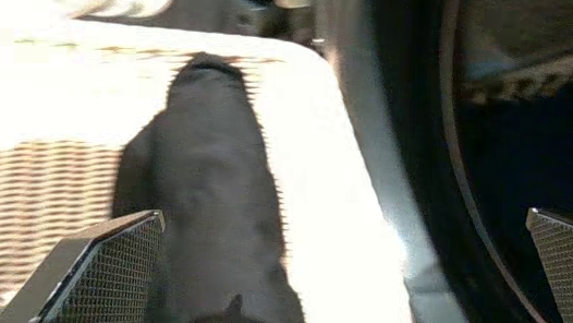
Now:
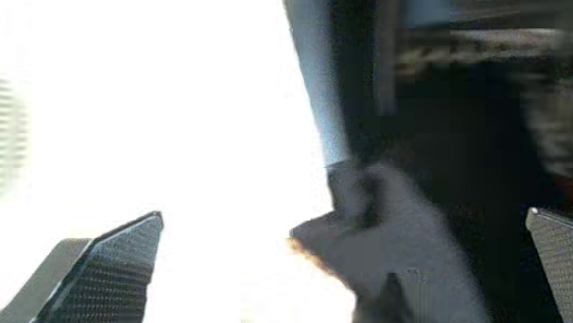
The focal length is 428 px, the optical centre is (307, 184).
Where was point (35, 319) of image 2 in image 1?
on the gripper
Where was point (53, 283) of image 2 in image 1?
on the gripper
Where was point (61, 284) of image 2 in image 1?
on the gripper
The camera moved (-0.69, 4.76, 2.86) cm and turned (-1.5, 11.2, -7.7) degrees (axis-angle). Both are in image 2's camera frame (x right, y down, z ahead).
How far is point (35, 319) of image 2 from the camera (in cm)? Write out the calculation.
Match in image 1: it moves with the camera, so can't triangulate
Depth by eye: about 6.4 cm
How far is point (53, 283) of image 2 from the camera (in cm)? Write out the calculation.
Match in image 1: it moves with the camera, so can't triangulate
Depth by eye: about 7.2 cm
